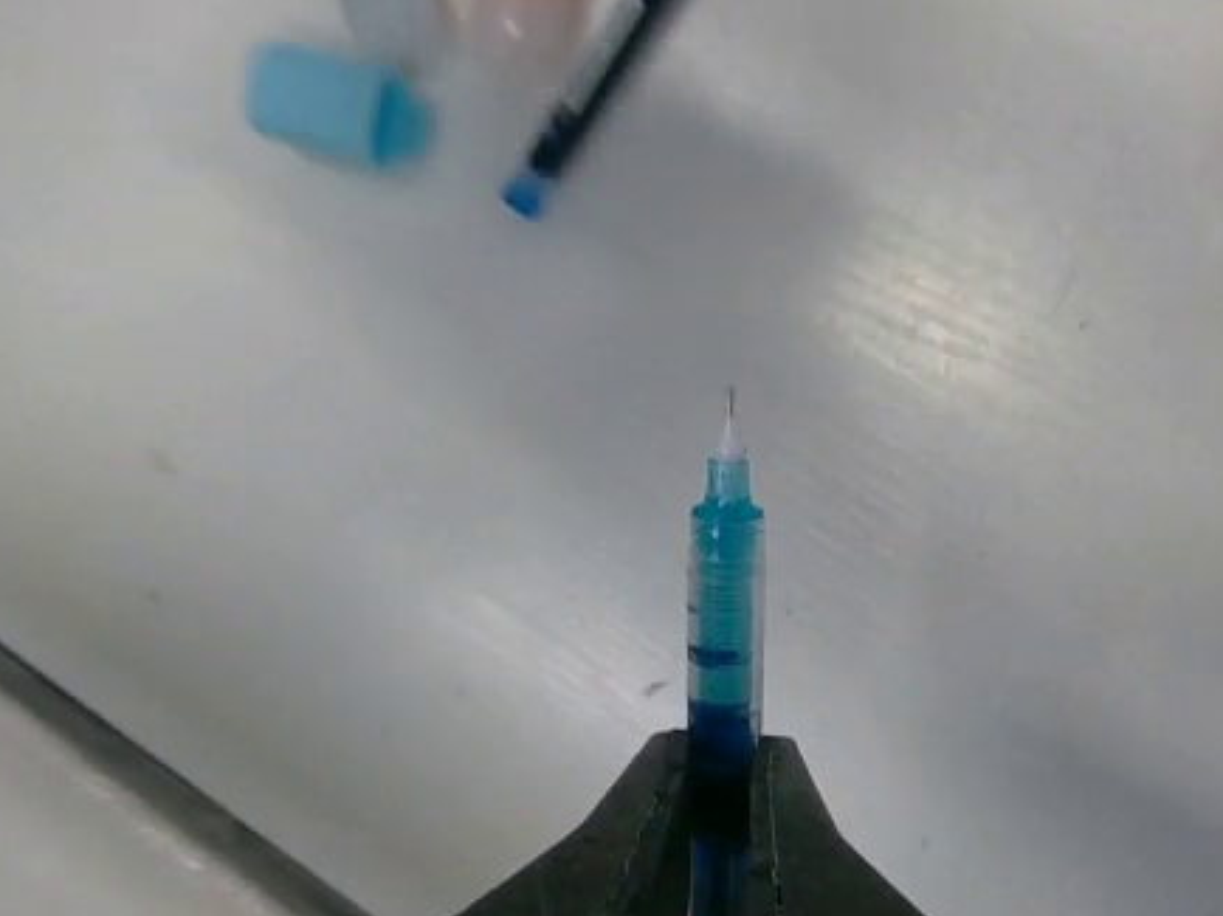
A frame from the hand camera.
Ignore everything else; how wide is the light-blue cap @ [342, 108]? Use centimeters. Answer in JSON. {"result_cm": 2.4}
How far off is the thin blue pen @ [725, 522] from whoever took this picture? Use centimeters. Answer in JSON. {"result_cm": 13.3}
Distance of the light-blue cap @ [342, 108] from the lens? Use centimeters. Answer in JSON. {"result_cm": 26.9}
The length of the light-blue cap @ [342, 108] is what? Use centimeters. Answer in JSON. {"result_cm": 4.6}
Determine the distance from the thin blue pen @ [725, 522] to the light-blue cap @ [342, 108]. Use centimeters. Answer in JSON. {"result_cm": 20.4}
